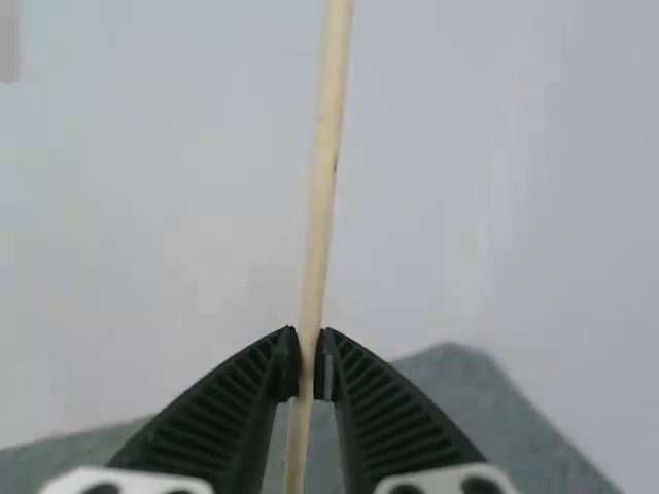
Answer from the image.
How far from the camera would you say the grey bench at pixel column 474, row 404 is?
around 53cm
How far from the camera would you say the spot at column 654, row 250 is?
around 41cm
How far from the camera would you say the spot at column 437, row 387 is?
around 55cm
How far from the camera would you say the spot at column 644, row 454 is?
around 45cm
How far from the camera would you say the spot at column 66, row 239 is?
around 41cm
